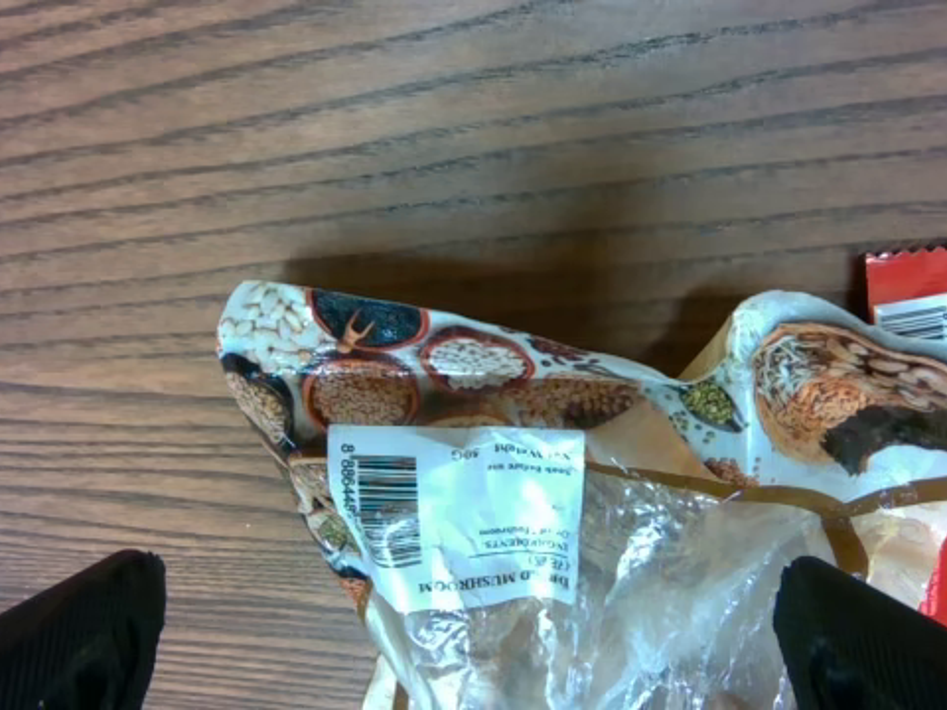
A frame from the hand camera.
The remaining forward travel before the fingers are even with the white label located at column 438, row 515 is 1 inch.
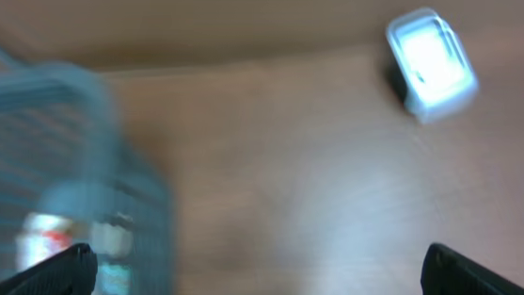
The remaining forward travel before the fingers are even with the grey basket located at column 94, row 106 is 8 inches.
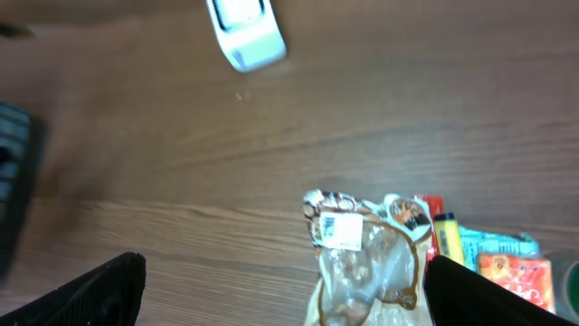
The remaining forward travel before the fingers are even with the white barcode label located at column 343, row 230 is 8 inches.
